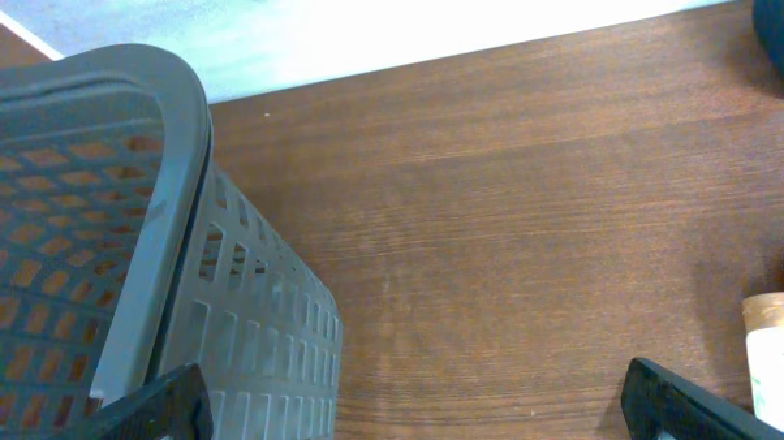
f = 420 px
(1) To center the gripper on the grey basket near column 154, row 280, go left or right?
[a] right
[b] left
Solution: [b] left
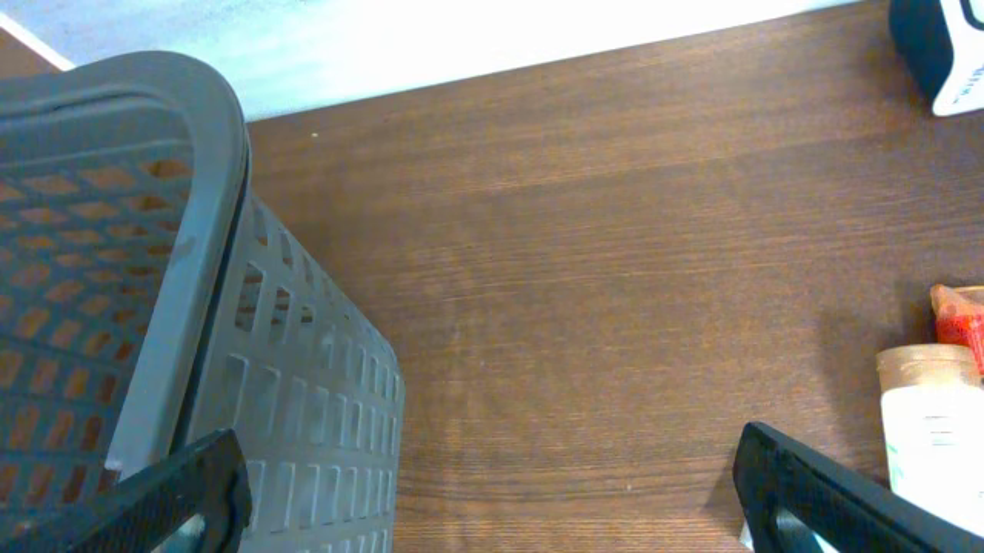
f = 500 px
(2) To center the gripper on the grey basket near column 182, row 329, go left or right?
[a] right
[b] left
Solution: [b] left
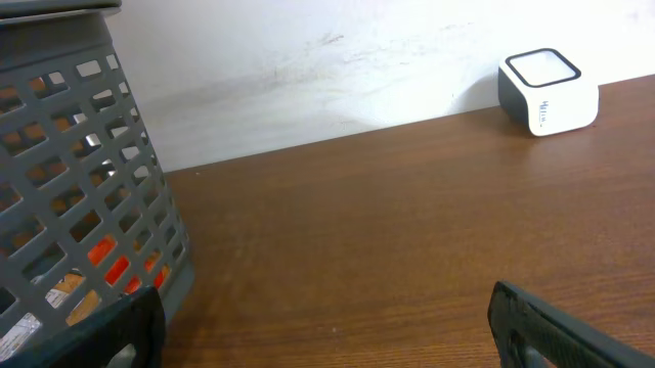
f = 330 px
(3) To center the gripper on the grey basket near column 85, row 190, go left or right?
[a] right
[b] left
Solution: [b] left
